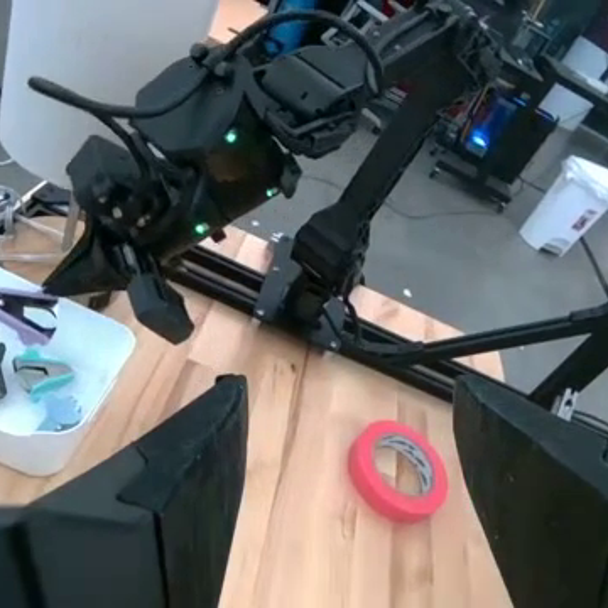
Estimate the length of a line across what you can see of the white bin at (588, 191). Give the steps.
Actual span ≈ 62.8 cm
Edge pixels: (549, 251), (603, 167)
Span in pixels = √((603 - 549)² + (251 - 167)²) = 100 px
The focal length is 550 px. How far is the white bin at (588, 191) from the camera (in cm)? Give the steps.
Distance = focal length × actual span / span in pixels = 550 × 62.8 / 100 = 345.4 cm
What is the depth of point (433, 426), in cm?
73.5
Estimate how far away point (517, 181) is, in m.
4.508
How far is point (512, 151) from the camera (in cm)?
402.3
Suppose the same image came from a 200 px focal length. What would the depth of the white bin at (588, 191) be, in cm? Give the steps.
Distance = focal length × actual span / span in pixels = 200 × 62.8 / 100 = 125.6 cm
